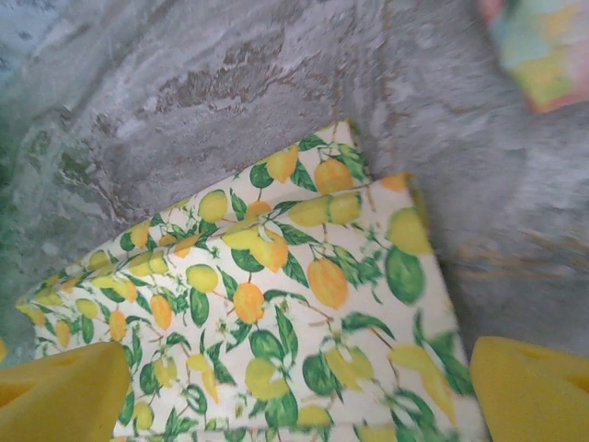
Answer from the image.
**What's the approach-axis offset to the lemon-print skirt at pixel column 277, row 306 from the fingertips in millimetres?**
80

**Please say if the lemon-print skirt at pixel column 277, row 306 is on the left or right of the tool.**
left

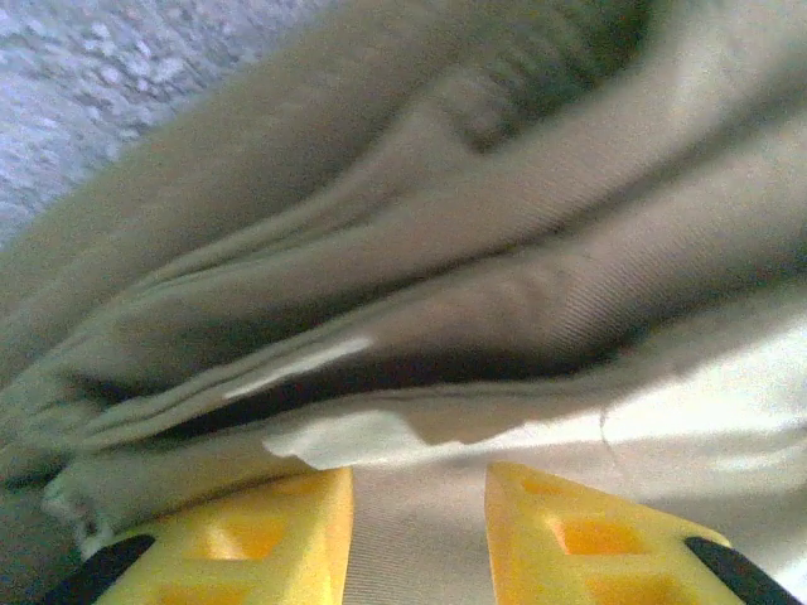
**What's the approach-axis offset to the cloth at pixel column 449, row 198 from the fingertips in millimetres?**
9

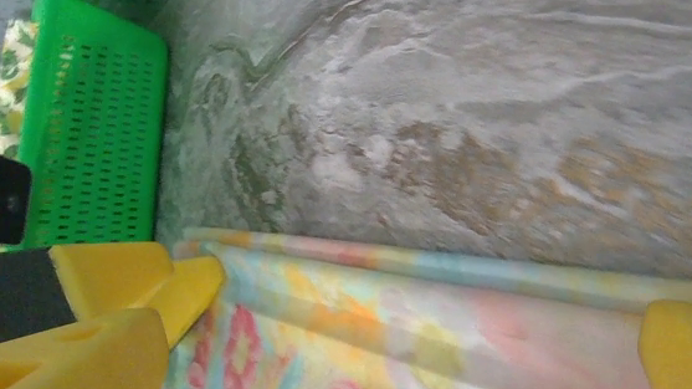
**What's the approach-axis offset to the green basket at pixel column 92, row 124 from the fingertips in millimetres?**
277

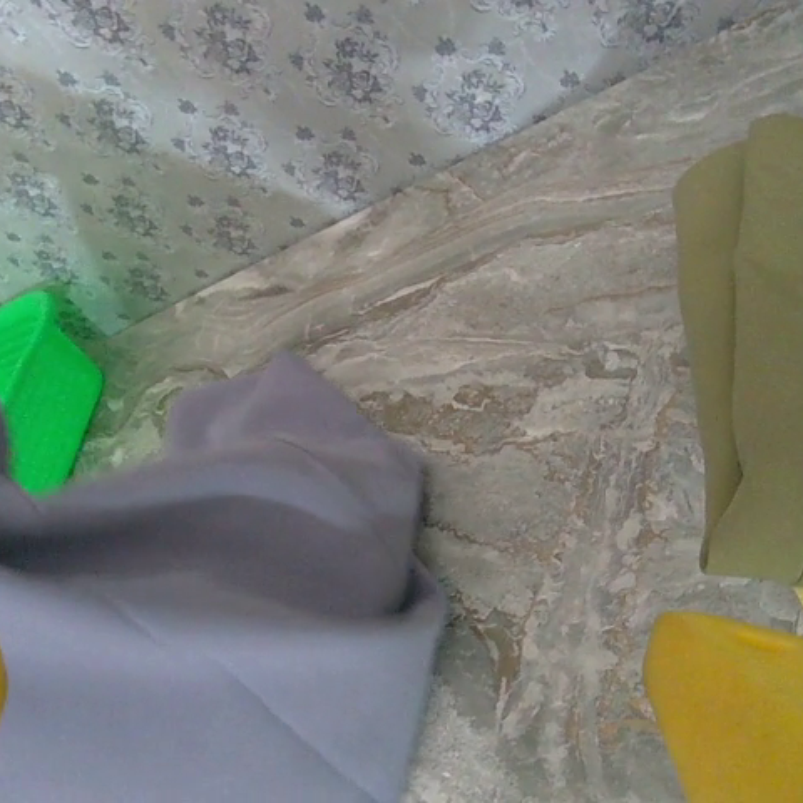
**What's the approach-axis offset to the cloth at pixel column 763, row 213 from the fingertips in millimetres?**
176

